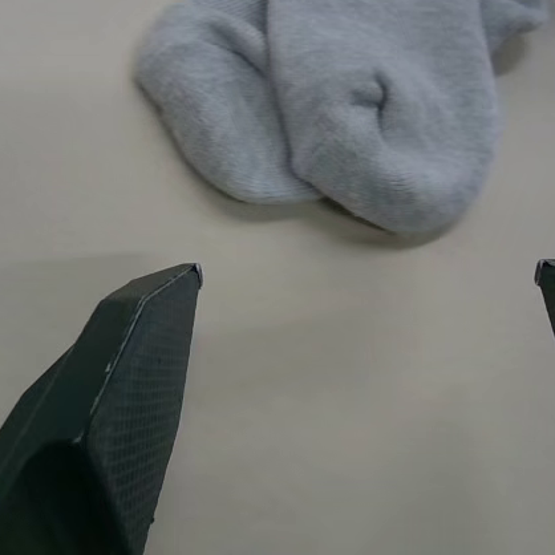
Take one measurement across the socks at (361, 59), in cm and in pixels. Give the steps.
Physical span ≈ 10.6 cm
Edges: (158, 18), (494, 87)
Apparent span = √((494 - 158)² + (87 - 18)²) = 343 px
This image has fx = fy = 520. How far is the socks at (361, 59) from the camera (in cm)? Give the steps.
Depth = focal length · physical span / apparent span = 520 · 10.6 / 343 = 16.1 cm
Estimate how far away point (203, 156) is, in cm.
13.1
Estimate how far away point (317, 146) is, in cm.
13.7
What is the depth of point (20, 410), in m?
0.060
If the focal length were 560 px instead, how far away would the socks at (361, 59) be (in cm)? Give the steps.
Depth = focal length · physical span / apparent span = 560 · 10.6 / 343 = 17.3 cm
